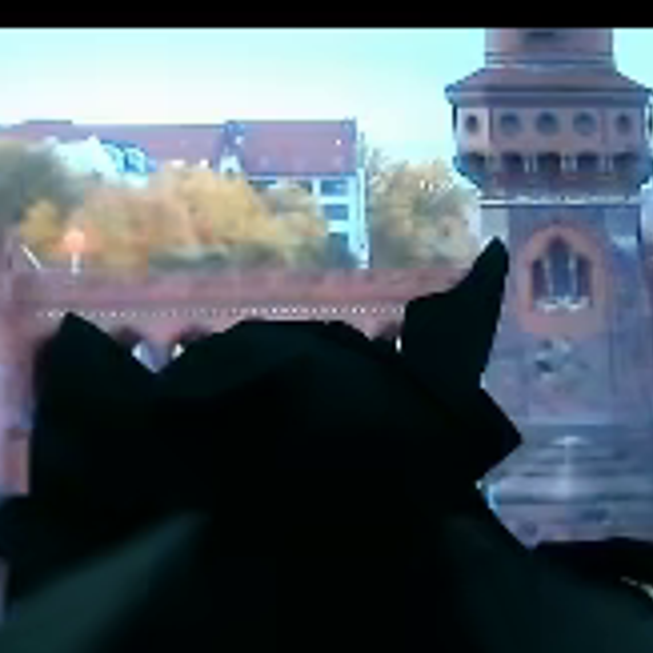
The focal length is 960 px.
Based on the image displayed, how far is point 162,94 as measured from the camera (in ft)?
1.68

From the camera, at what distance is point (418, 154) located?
20.47 inches

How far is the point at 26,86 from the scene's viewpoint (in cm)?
50.6

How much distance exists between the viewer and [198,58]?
1.700ft

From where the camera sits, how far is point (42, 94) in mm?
506

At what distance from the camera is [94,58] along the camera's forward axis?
20.18 inches

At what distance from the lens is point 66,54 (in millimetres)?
511

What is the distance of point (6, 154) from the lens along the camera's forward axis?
0.50 m
